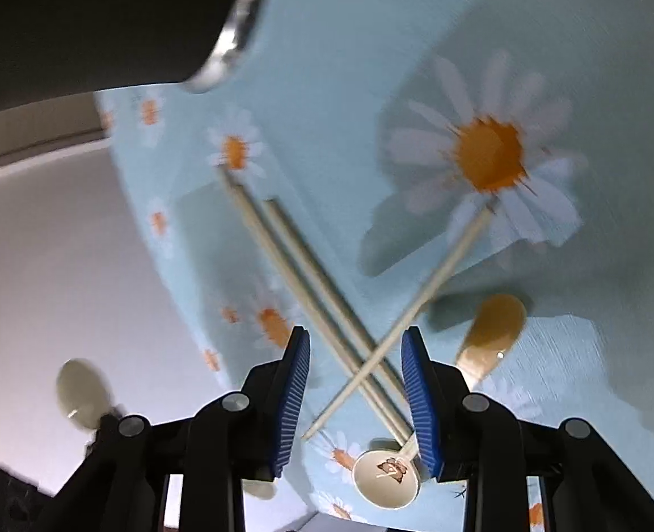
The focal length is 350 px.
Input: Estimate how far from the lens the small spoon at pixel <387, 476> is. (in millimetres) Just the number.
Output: 181
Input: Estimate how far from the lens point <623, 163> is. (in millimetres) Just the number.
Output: 67
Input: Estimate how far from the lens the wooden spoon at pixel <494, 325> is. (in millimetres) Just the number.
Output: 107
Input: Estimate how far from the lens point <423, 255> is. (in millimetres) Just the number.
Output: 124
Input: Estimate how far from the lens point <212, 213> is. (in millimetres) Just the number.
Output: 211
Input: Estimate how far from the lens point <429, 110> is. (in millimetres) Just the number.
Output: 102
